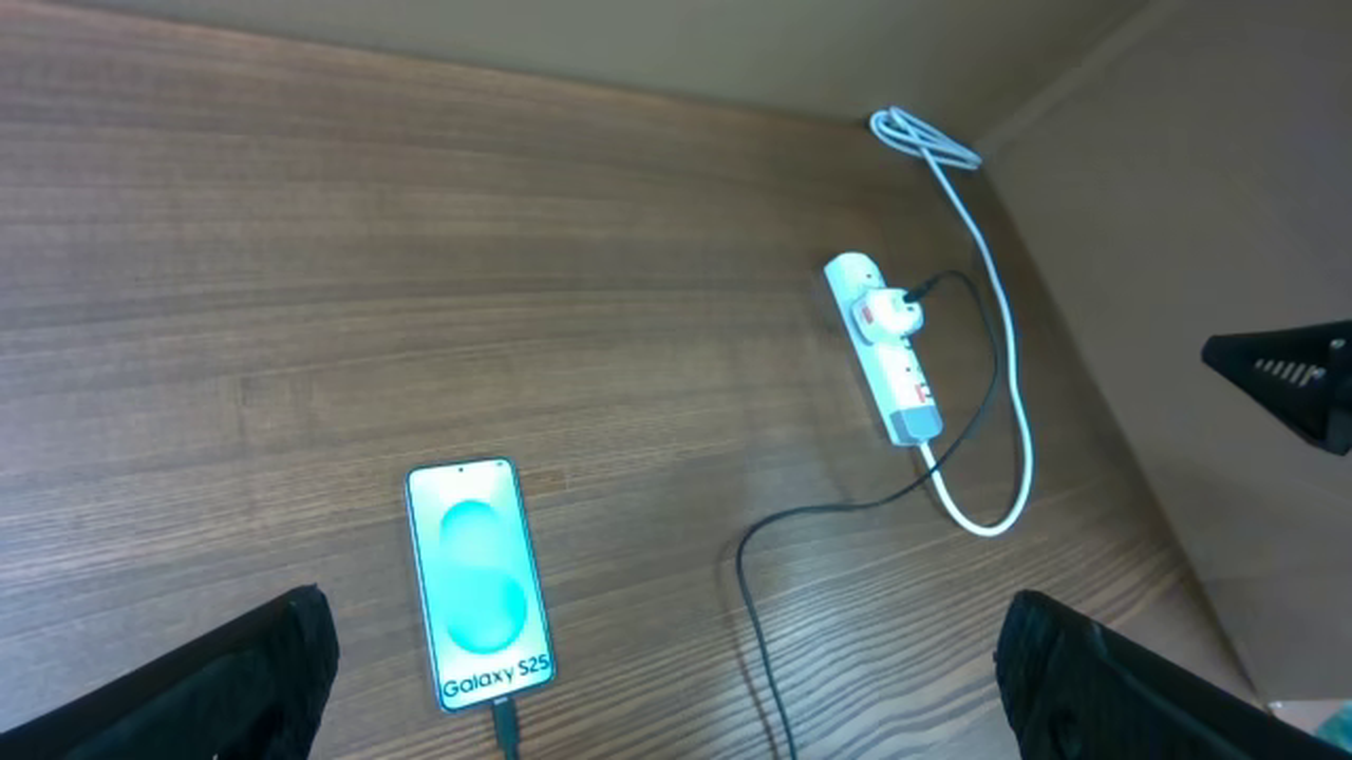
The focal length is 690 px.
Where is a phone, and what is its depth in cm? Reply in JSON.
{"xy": [491, 651], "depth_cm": 41.0}
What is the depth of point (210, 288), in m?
0.422
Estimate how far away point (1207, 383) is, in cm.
79.9
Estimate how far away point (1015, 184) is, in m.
0.964
